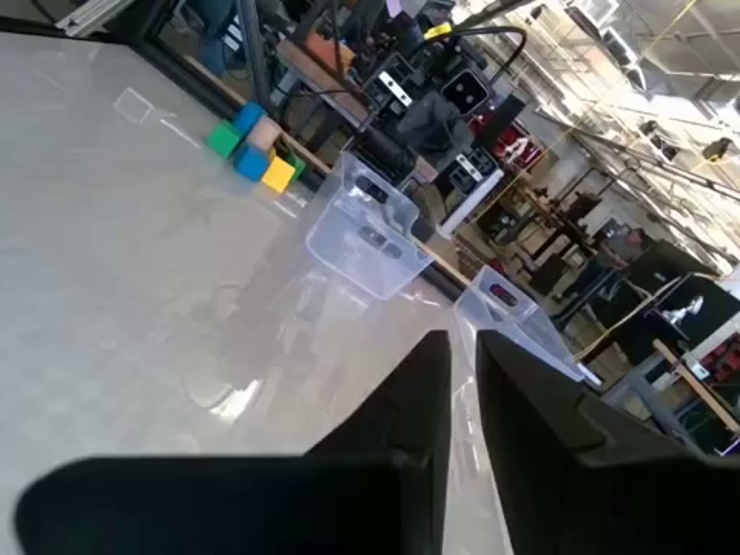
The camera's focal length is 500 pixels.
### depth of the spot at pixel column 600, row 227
It's roughly 4550 mm from the lens.

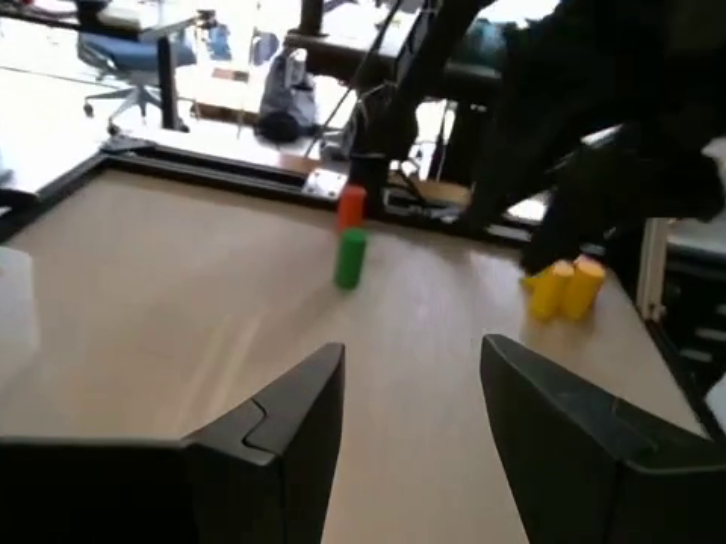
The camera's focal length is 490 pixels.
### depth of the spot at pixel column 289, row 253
It's roughly 578 mm from the lens.

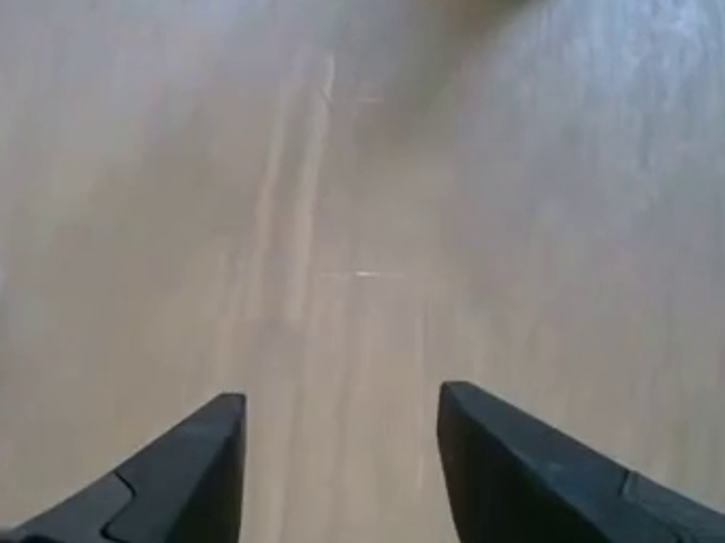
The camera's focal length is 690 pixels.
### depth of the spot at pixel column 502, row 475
It's roughly 84 mm from the lens.

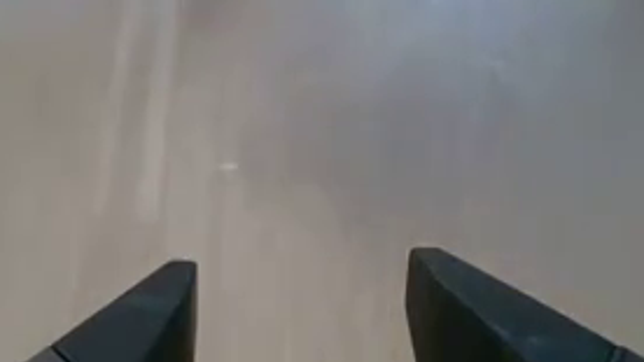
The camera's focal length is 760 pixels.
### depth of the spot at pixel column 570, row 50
It's roughly 389 mm from the lens.

